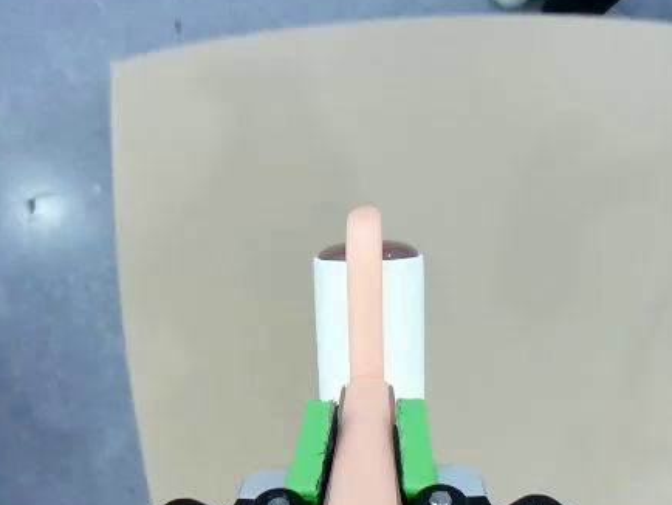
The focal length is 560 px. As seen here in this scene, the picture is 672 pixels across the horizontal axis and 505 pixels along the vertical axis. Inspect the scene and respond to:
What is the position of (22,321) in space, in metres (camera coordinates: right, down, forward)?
(-0.780, 0.161, 1.243)

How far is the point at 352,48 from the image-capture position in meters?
0.45

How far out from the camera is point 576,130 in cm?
45.0

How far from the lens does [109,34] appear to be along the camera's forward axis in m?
1.41

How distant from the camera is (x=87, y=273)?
1.27 metres

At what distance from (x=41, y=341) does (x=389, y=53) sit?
1.16 meters

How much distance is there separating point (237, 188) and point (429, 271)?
159 mm

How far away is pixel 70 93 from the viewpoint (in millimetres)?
1367

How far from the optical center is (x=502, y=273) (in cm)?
42.0

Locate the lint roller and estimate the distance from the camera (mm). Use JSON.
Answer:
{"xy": [369, 371], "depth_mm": 172}

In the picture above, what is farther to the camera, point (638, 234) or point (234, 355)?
point (638, 234)

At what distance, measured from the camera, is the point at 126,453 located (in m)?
1.20

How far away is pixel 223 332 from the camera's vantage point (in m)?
0.40

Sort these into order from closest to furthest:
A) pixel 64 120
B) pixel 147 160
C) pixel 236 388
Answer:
pixel 236 388 → pixel 147 160 → pixel 64 120

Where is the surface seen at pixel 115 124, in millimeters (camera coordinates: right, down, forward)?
(-182, -107, 434)

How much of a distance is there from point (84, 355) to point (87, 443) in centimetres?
21.1

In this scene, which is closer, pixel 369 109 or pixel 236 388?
pixel 236 388

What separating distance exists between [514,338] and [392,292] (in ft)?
0.80
